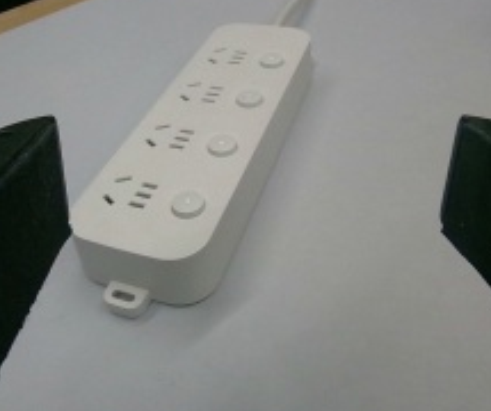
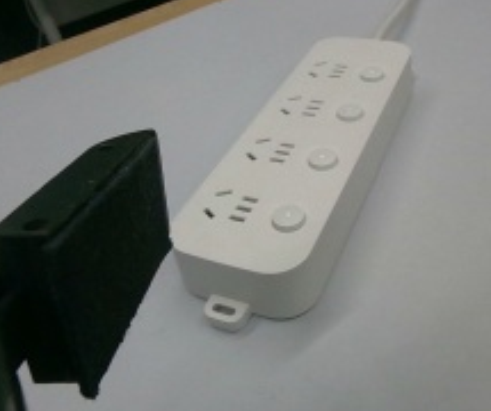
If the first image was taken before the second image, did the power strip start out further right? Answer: No.
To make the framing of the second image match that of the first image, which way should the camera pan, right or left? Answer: Right.
